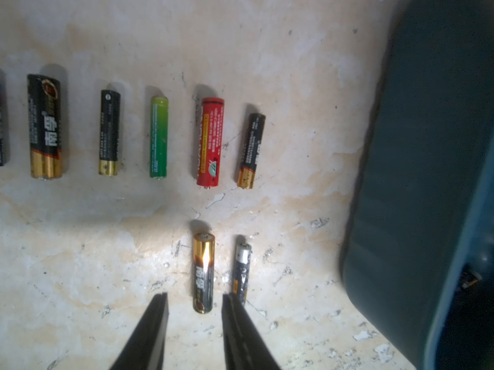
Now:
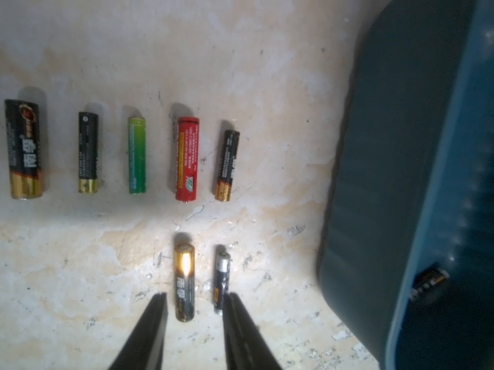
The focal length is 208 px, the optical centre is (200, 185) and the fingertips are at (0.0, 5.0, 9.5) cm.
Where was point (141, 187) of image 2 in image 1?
[162, 171]
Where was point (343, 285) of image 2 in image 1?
[373, 280]
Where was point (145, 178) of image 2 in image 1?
[166, 162]
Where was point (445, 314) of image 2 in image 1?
[477, 319]
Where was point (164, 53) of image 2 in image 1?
[189, 31]
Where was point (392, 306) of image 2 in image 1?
[434, 305]
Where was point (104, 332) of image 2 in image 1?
[120, 321]
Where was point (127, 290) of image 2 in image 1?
[144, 278]
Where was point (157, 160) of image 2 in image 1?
[179, 143]
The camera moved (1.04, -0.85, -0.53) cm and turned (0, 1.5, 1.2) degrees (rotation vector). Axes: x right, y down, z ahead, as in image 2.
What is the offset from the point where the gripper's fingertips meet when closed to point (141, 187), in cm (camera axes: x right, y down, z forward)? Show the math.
In image 1: (162, 171)
Lens distortion: small
With the camera's turn undone = (162, 171) rotated by (0, -1.5, -1.2) degrees = (156, 172)
Shift in x = 156 - 141 = 15 px
Pixels from centre = 156 - 200 = -44 px
Depth = (focal length × move right - pixels from centre × move ahead) / shift = (208 × 1.04 - (-44) × (-0.53)) / 15 = (216.32 - 23.32) / 15 = 193 / 15 = 12.9 cm
Right of the camera = (x - centre x) × depth / focal length = (141 - 200) × 12.9 / 208 = -3.7 cm
Down from the camera = (y - centre y) × depth / focal length = (187 - 185) × 12.9 / 208 = 0.1 cm
Offset = (right, down, depth) - fingertips = (-3.7, 0.1, 12.9) - (0.0, 5.0, 9.5) = (-3.7, -4.9, 3.4) cm
Would closing now pinch that exact spot? no
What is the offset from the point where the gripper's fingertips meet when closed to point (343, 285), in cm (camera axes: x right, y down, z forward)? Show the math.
In image 1: (373, 280)
Lens distortion: small
With the camera's turn undone = (373, 280) rotated by (0, -1.5, -1.2) degrees = (366, 274)
Shift in x = 366 - 343 = 23 px
Pixels from centre = 366 - 200 = 166 px
Depth = (focal length × move right - pixels from centre × move ahead) / shift = (208 × 1.04 - 166 × (-0.53)) / 23 = (216.32 - (-87.98)) / 23 = 304.3 / 23 = 13.2 cm
Right of the camera ≈ 9.1 cm
Down from the camera ≈ 5.9 cm
Offset = (right, down, depth) - fingertips = (9.1, 5.9, 13.2) - (0.0, 5.0, 9.5) = (9.1, 0.9, 3.7) cm
Would closing now pinch that exact spot? no
